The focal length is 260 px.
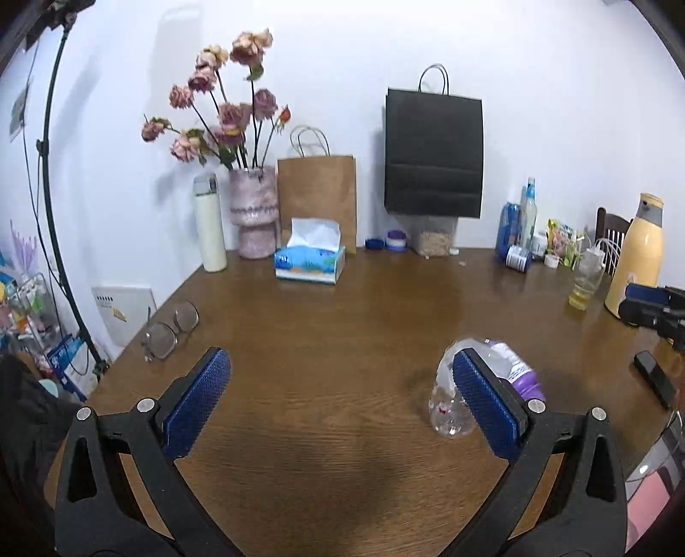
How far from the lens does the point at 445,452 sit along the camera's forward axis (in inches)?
7.93

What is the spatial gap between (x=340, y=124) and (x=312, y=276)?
0.429m

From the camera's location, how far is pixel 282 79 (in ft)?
1.901

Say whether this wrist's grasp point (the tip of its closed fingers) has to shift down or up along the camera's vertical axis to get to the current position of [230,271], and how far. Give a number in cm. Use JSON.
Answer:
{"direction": "up", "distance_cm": 3.8}

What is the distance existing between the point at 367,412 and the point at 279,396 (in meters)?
0.103

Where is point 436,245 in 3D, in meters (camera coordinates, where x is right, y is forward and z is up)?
(0.264, 0.694, 0.075)

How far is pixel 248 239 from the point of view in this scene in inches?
25.91

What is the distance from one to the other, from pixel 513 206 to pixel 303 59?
784 mm

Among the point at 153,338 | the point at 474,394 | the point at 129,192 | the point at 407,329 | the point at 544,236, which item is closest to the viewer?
the point at 474,394

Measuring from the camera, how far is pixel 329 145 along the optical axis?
26.33 inches

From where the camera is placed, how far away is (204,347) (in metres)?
0.345

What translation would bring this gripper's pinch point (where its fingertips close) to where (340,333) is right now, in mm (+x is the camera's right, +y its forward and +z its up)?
(1, 262, -58)

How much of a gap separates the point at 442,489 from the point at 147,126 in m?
0.842

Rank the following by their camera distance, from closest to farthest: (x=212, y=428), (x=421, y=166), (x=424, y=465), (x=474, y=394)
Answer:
(x=474, y=394) → (x=424, y=465) → (x=212, y=428) → (x=421, y=166)

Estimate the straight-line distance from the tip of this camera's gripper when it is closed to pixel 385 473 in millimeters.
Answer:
165

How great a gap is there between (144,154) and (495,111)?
1143 millimetres

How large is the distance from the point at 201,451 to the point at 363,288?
0.417m

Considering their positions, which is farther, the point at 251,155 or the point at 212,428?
the point at 251,155

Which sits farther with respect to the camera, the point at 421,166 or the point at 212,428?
the point at 421,166

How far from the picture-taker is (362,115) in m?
0.634

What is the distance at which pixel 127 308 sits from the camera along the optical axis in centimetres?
84.0

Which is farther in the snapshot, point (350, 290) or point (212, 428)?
point (350, 290)

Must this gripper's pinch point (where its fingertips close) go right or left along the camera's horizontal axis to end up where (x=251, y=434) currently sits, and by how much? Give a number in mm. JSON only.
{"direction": "left", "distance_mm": 92}

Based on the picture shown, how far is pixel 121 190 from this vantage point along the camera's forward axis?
2.172 ft

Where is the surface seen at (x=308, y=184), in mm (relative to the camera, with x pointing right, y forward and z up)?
(-83, 660, 229)

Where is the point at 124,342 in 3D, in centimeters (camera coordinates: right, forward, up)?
(-102.3, 90.9, -33.3)

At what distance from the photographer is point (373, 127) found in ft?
2.132
